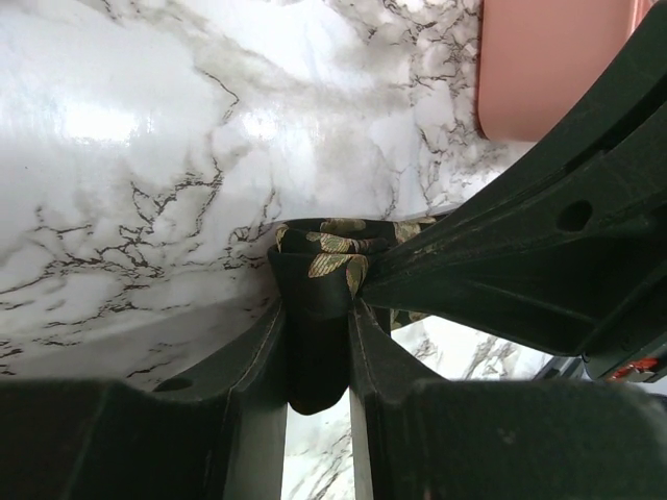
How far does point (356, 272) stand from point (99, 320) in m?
0.078

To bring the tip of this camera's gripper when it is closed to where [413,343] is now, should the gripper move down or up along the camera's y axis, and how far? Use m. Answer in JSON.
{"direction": "down", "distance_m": 0.035}

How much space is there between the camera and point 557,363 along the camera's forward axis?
0.488 m

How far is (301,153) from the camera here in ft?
0.543

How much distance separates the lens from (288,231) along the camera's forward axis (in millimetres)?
129

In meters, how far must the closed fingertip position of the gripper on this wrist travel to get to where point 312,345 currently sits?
0.027

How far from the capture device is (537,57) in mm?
228

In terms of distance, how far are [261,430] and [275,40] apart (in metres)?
0.133

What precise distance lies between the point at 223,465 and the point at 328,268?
0.218 ft

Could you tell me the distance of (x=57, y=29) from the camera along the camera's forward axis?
10.3 centimetres

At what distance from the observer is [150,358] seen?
0.131 m

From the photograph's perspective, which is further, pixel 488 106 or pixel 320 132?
pixel 488 106

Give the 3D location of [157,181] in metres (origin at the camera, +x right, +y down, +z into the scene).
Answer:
(-0.055, -0.023, 0.125)

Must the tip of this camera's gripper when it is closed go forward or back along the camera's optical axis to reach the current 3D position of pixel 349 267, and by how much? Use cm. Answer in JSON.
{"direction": "back", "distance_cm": 2.3}

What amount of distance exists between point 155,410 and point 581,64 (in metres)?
0.252

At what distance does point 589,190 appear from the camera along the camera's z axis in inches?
4.05

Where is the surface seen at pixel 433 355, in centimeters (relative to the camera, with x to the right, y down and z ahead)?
(6.4, 6.6, 26.8)

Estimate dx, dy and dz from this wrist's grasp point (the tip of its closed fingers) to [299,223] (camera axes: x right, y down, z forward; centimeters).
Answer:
(-0.8, -3.1, 0.6)

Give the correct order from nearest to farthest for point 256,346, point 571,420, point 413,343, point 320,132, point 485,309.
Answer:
point 571,420
point 256,346
point 485,309
point 320,132
point 413,343

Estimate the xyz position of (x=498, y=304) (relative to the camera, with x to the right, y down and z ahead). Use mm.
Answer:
(59, 18, 148)

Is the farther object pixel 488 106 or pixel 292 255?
pixel 488 106

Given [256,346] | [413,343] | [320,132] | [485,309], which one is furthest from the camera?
[413,343]

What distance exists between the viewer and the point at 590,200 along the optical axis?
102 mm

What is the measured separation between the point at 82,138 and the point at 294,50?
0.279ft

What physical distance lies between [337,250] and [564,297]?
0.075m

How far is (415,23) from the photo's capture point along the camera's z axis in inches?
8.24

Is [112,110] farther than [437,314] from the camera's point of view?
No
